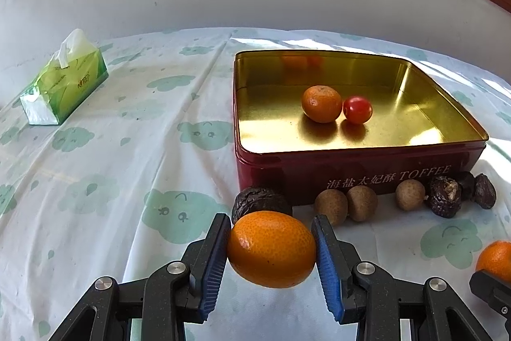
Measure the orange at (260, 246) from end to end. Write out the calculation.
Real size ≈ 3.8 cm
Opposite edges: (229, 238), (315, 260)
Size in the image = sqrt((315 - 229)^2 + (260 - 238)^2) = 89 px
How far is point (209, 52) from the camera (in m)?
0.397
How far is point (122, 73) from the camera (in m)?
0.347
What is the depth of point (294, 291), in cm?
13.2
